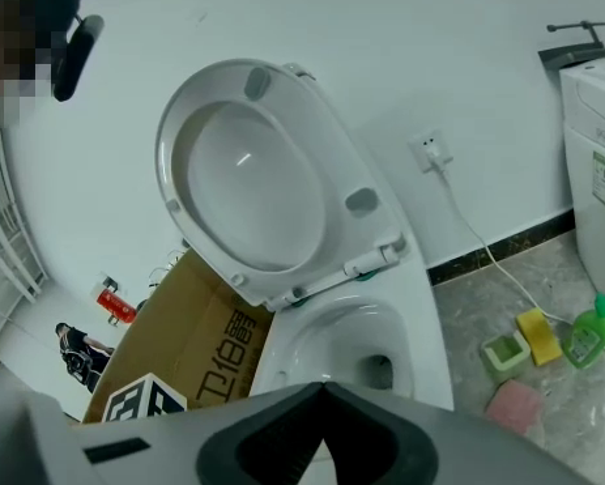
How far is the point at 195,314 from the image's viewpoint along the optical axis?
41.9 cm

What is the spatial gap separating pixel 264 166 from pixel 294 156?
5.1cm

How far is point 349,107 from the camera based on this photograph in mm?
395

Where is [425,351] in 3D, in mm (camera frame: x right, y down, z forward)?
(132, 114, 167)

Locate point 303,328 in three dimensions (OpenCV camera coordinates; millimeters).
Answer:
(0, 178, 384)

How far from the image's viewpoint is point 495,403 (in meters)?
0.223

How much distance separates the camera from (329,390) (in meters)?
0.083

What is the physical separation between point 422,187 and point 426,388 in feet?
1.492

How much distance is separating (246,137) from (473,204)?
1.802ft

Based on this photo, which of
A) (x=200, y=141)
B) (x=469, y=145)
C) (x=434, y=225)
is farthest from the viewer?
(x=434, y=225)

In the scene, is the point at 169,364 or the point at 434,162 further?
the point at 434,162

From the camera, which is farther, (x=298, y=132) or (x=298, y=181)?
(x=298, y=181)

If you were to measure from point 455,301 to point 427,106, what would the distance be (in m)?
0.550

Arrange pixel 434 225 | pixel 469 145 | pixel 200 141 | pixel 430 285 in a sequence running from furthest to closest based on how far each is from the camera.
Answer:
pixel 434 225, pixel 469 145, pixel 200 141, pixel 430 285

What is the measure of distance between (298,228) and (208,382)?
0.378 metres

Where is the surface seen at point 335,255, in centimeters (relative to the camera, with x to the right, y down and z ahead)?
(5.2, 2.0, 31.3)

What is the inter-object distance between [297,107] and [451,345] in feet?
2.096

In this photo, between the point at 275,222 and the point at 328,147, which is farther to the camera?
the point at 275,222

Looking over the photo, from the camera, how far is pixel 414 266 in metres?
0.267

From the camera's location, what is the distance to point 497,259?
18.44 inches

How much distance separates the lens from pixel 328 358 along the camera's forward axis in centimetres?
39.1

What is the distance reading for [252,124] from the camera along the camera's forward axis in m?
0.259

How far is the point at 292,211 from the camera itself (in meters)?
0.306
